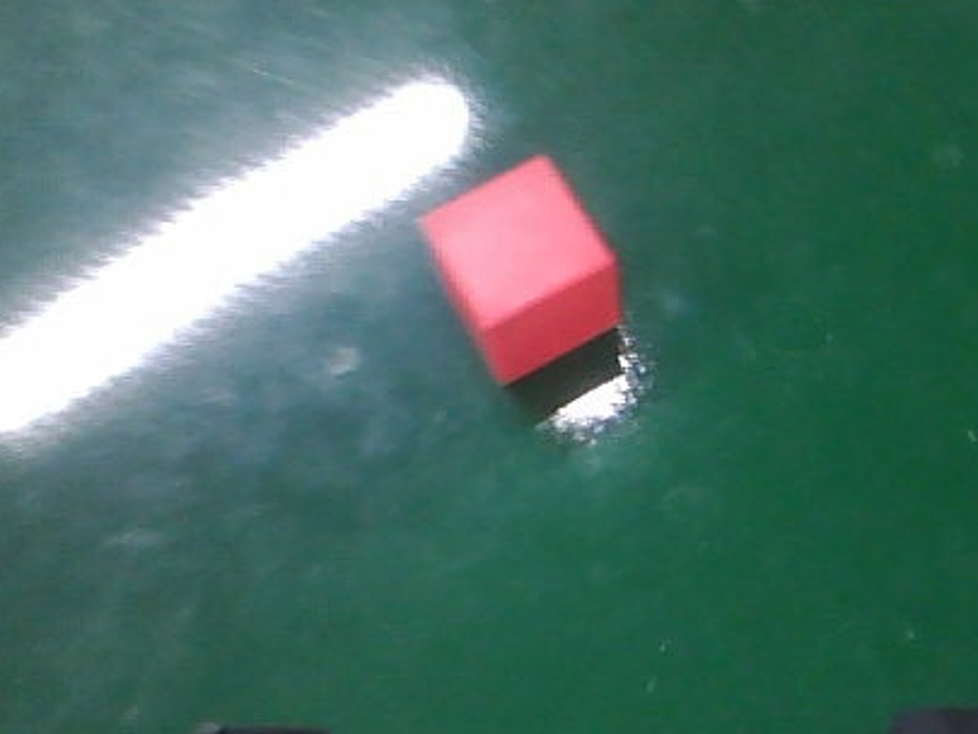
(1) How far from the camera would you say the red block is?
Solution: It's roughly 28.5 centimetres from the lens.
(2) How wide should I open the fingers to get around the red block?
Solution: Probably around 3.8 centimetres.
